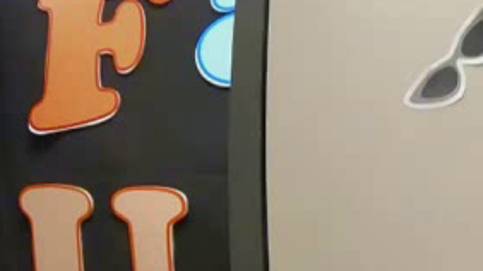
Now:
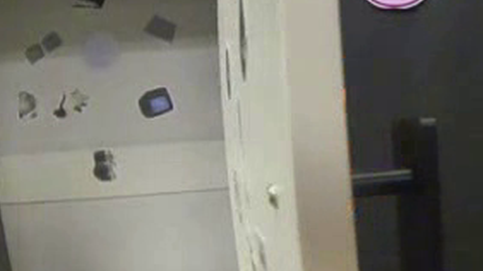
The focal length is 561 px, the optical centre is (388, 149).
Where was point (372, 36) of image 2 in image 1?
out of view
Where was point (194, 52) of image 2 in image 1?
out of view
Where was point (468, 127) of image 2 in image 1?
out of view
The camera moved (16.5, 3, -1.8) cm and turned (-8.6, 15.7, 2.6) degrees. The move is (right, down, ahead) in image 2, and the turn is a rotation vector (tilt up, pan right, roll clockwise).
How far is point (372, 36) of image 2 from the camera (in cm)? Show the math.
Match in image 1: out of view, so can't triangulate
Depth by eye ≈ 90.6 cm
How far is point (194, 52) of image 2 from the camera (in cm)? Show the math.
Match in image 1: out of view, so can't triangulate
Depth by eye ≈ 73.4 cm
